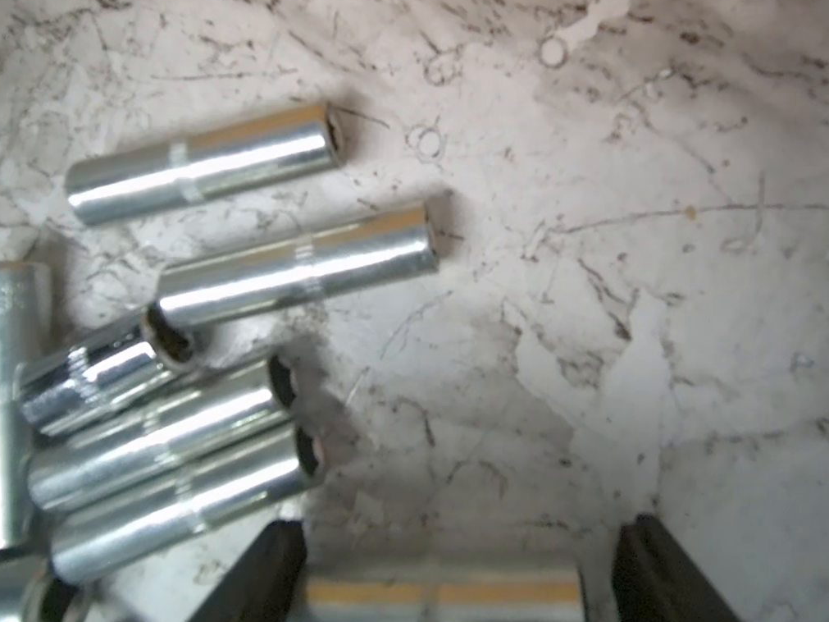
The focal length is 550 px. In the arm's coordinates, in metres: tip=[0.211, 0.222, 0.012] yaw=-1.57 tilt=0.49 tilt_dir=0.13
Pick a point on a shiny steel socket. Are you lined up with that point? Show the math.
Shiny steel socket: at (194, 169)
Spot straight below the gripper: (467, 559)
Gap right in the picture ≈ -0.050 m
Gap up in the picture ≈ 0.063 m
Picture right, in the arm's axes = (cos(yaw), sin(yaw)) = (cos(-1.57), sin(-1.57)) = (0.001, -1.000)
Picture up, in the arm's axes = (-sin(yaw), cos(yaw)) = (1.000, 0.001)
Move = gap right × picture right + gap up × picture up = -0.050 × (0.001, -1.000) + 0.063 × (1.000, 0.001) = (0.063, 0.050) m
Goal = tip + move = (0.211, 0.222) + (0.063, 0.050) = (0.274, 0.272) m
Distance to move = √(0.063² + 0.050²) = 0.080 m
Lined up (within 0.02 m)? 0.080 ≥ 0.02, so no
